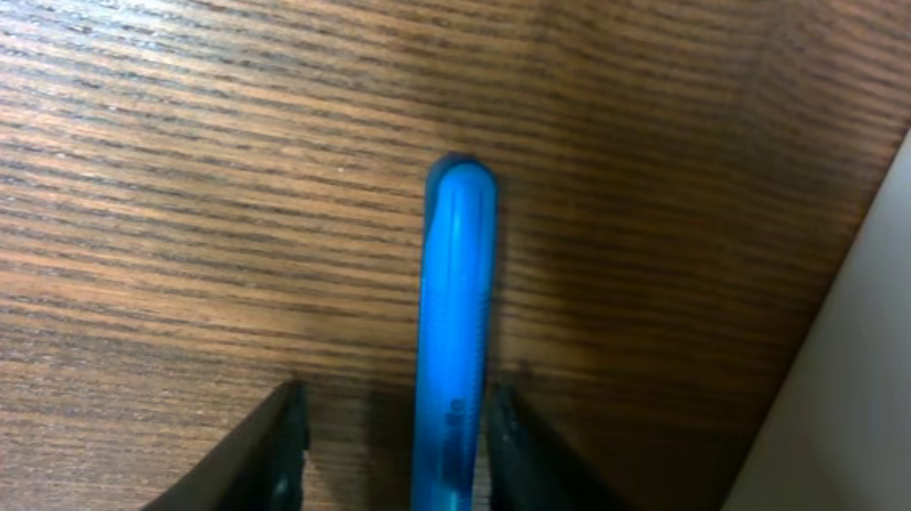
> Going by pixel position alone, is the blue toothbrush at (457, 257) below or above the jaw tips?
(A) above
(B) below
(A)
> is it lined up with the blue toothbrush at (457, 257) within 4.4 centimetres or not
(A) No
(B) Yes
(B)
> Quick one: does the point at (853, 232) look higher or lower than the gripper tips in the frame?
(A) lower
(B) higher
(B)
